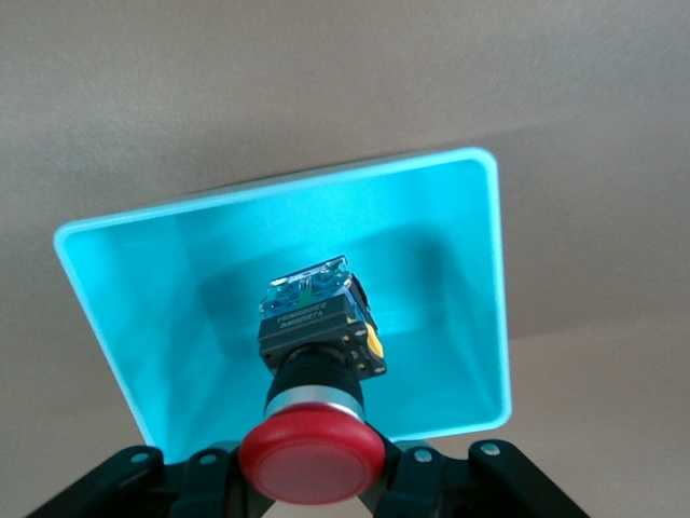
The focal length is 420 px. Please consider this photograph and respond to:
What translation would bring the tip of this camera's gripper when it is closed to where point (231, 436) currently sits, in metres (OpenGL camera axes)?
(-0.040, -0.012, -0.016)

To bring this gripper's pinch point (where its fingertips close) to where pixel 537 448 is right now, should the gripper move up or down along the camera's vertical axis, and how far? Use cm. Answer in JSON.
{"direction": "down", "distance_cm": 5.1}

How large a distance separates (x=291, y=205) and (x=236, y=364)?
9.2cm

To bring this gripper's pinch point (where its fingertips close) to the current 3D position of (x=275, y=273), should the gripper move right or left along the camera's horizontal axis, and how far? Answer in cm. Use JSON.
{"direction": "left", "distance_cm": 2.7}

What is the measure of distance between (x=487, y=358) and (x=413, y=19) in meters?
0.142

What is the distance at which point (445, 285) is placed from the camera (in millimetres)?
212

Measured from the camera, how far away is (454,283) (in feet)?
0.663

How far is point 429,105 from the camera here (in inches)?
7.24

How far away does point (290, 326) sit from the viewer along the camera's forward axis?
13.3 cm

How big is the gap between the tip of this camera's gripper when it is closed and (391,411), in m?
0.031

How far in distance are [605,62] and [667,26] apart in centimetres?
2.6

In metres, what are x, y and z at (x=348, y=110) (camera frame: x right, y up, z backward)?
(0.000, 0.068, -0.185)

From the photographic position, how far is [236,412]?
0.629ft

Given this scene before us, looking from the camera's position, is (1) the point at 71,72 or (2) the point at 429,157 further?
(1) the point at 71,72

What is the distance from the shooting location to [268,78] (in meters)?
0.180

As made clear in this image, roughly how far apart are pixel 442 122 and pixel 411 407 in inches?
4.93

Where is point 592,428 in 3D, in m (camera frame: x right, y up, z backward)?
(0.146, -0.099, -0.248)

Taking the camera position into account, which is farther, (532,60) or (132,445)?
(132,445)

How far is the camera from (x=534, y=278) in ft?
0.700

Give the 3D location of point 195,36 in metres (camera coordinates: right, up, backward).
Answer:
(-0.064, 0.095, -0.174)

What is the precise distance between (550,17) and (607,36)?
0.026m

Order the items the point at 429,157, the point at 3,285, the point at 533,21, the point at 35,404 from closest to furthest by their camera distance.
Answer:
the point at 429,157
the point at 533,21
the point at 3,285
the point at 35,404

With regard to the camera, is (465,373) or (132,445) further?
(132,445)

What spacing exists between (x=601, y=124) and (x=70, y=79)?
23.5cm

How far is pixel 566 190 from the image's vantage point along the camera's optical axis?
0.197m

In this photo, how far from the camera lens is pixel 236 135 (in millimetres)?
188

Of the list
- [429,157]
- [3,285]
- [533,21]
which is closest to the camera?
[429,157]
